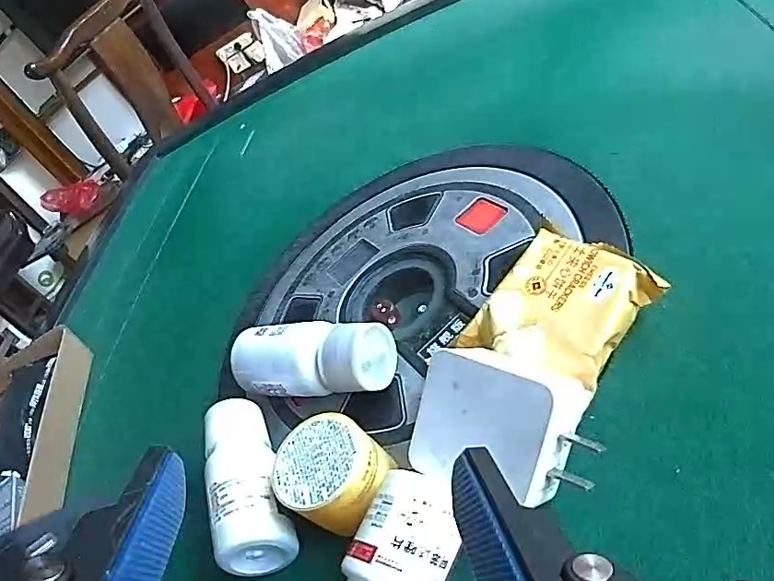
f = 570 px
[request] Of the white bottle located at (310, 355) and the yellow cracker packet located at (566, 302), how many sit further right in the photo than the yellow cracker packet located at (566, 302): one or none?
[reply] none
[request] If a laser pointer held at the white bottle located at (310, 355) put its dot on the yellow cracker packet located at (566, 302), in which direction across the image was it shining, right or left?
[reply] right
